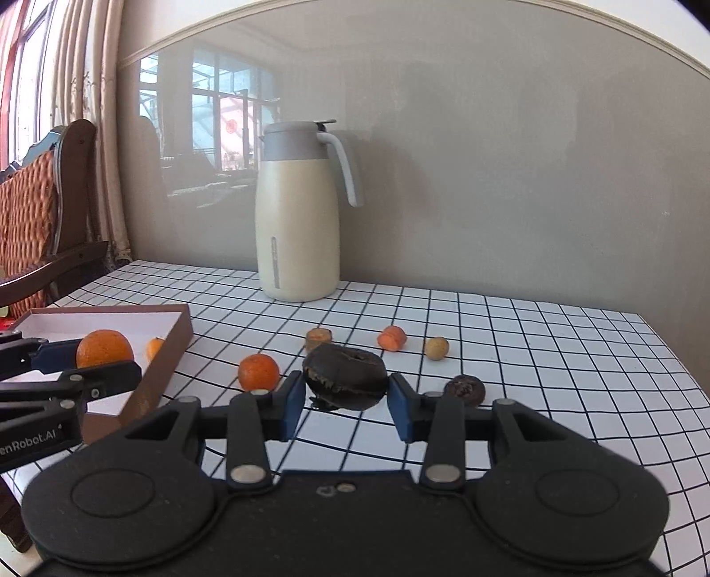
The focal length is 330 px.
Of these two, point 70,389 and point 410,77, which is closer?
point 70,389

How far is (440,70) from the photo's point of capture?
1.407 ft

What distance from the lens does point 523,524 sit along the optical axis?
0.040 m

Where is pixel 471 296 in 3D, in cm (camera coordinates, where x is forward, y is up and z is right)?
(53.0, 0.8, 20.8)

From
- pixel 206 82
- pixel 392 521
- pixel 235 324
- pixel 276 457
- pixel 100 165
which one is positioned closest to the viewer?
pixel 392 521

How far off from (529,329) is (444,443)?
0.434 metres

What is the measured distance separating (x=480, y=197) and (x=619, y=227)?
0.906ft

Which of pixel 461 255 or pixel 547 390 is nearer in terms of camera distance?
pixel 547 390

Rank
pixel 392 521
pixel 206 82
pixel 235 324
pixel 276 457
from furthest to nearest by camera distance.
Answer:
1. pixel 206 82
2. pixel 235 324
3. pixel 276 457
4. pixel 392 521

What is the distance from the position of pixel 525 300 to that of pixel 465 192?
0.692ft

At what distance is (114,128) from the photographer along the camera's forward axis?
60.4cm

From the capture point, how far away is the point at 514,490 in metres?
0.048

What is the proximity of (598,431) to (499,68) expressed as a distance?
1.748 feet

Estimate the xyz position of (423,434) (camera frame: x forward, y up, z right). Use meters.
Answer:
(0.095, -0.041, 0.023)

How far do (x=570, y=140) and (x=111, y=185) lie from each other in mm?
1011

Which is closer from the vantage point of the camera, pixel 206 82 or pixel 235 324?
pixel 235 324

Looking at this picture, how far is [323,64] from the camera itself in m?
0.473

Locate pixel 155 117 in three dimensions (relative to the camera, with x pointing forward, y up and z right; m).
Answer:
(0.596, 0.435, -0.453)

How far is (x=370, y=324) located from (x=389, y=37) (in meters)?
0.478

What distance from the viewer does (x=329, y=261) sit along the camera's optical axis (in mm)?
505

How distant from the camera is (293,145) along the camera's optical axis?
0.424 m

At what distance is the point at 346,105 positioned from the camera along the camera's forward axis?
1.630 feet

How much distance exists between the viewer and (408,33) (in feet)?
1.356
